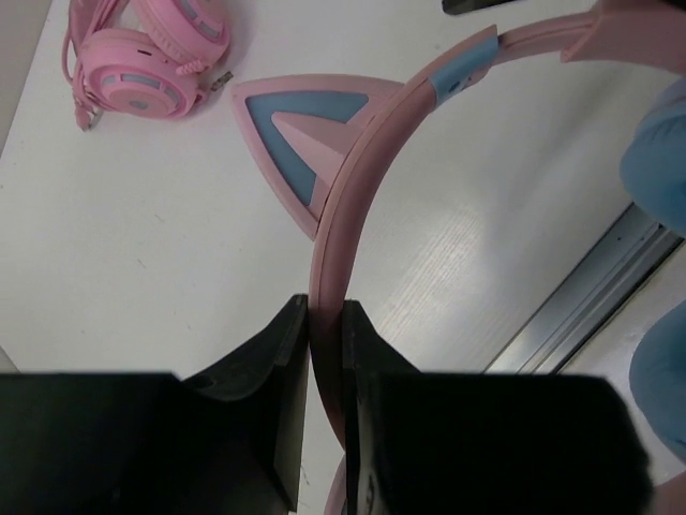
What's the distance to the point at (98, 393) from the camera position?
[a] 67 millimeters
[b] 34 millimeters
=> b
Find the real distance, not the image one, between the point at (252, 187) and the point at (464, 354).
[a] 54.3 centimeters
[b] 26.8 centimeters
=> b
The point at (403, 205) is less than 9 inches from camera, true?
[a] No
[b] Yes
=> a
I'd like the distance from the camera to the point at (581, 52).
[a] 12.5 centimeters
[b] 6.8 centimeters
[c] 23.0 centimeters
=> a
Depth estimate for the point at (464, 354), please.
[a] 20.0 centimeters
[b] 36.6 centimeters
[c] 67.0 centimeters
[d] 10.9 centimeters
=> b
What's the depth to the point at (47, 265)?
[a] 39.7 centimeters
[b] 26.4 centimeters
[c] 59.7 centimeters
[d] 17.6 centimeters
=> c
